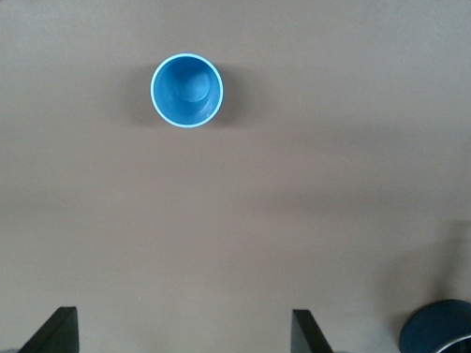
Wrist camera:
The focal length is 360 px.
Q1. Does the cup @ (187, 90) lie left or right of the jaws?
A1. left

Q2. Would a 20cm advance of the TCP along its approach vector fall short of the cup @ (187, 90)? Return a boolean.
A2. true

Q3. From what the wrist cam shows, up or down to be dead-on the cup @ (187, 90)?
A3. up

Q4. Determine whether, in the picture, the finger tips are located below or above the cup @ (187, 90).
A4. below

